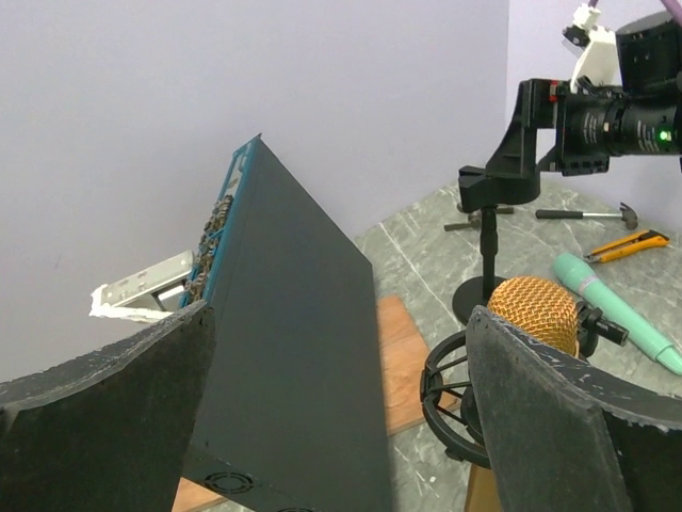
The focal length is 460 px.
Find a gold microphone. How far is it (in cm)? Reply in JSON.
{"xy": [531, 301], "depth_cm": 21.3}
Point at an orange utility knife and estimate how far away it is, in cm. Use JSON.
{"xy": [647, 239], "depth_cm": 74.8}
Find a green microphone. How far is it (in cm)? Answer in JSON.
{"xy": [574, 272], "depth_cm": 69.2}
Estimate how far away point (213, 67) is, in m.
0.630
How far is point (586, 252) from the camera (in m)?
0.770
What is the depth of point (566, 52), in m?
0.815
